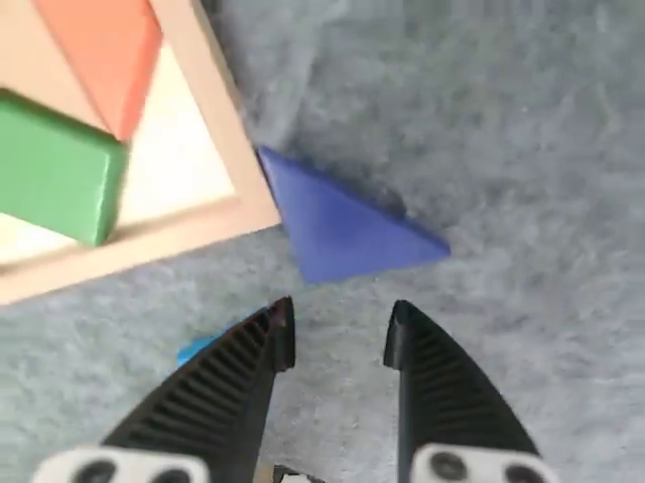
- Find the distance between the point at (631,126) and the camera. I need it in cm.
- 12.5 centimeters
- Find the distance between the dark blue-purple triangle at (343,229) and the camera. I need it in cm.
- 13.8 centimeters
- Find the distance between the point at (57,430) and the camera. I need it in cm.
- 20.5 centimeters
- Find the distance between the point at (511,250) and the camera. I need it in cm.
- 14.5 centimeters
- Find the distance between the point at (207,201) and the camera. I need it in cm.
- 14.2 centimeters
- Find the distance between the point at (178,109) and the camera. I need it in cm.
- 13.0 centimeters
